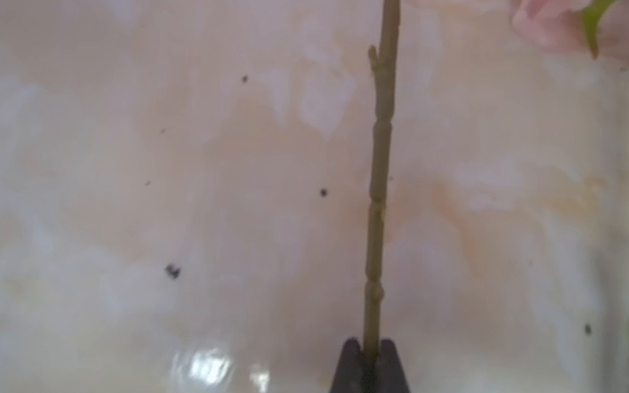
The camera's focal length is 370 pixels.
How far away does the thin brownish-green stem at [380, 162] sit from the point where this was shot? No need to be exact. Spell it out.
One hundred two millimetres.
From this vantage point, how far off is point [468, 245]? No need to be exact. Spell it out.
One hundred one millimetres.
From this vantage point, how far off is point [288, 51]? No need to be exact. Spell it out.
One hundred two millimetres.
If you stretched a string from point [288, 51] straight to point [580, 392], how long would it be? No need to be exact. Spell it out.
One hundred twenty millimetres.
